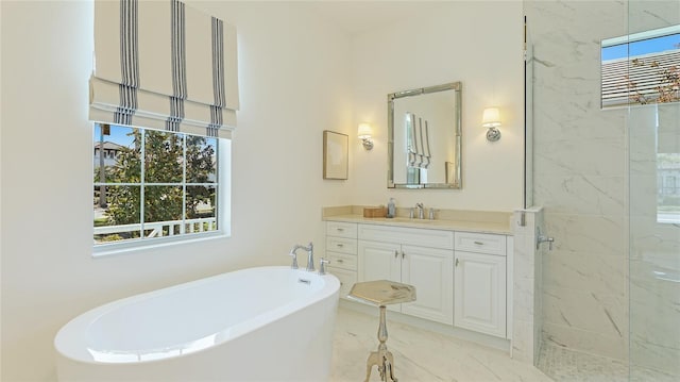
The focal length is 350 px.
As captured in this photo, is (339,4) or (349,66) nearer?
(339,4)

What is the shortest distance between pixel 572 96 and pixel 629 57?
44cm

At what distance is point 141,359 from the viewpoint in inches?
48.1

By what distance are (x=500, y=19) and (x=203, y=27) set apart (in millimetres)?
2457

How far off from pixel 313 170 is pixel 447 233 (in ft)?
4.71

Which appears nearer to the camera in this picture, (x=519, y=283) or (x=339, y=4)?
(x=519, y=283)

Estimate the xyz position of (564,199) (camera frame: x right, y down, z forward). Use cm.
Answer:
(172, 7, 269)

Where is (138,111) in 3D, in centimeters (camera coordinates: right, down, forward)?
(-119, -47, 208)

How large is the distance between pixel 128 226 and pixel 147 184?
0.30 meters

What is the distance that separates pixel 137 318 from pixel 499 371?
7.29ft

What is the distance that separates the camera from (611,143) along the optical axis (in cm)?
250

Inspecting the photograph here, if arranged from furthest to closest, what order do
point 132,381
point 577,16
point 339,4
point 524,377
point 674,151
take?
point 339,4 > point 577,16 > point 524,377 > point 674,151 > point 132,381

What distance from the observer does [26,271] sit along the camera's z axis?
1.74 meters

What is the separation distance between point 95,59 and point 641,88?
324 centimetres

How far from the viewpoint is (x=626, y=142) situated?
2.44 metres

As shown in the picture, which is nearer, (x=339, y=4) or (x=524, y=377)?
(x=524, y=377)

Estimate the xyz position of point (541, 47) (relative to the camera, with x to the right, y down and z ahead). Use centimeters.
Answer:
(160, -114, 279)

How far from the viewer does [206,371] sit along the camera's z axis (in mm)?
1328

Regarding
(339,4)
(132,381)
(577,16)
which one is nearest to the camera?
(132,381)

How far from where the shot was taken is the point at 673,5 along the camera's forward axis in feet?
6.08

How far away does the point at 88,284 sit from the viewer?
1.97 metres

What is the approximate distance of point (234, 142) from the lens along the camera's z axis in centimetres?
271

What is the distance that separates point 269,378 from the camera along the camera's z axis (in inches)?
61.9
